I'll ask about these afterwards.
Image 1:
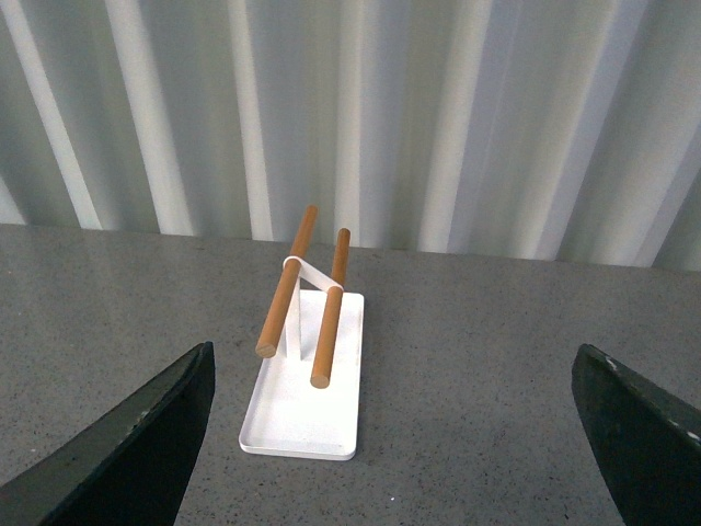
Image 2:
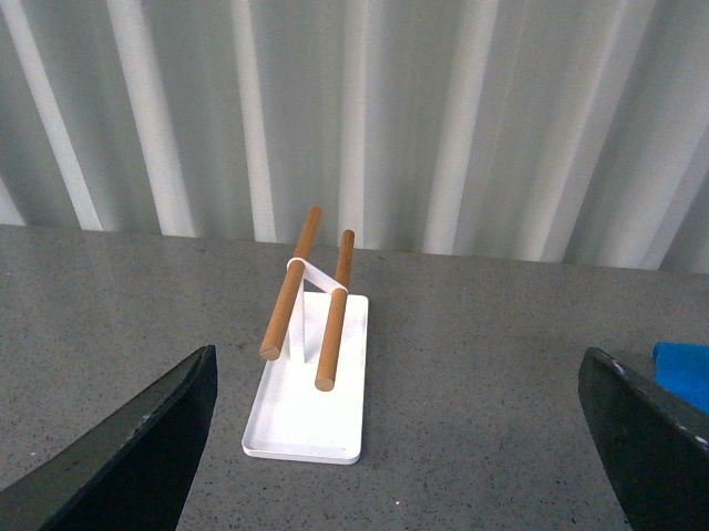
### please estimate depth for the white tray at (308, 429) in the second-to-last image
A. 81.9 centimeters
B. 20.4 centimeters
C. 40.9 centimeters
C

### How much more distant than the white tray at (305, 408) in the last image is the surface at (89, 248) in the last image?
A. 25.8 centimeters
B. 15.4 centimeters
A

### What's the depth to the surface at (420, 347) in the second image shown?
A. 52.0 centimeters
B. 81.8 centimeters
A

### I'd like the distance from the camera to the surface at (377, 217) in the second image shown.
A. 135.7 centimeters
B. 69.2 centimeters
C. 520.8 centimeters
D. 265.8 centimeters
B

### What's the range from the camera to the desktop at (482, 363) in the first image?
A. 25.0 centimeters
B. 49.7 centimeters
B

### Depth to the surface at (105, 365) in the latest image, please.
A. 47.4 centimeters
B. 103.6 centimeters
A

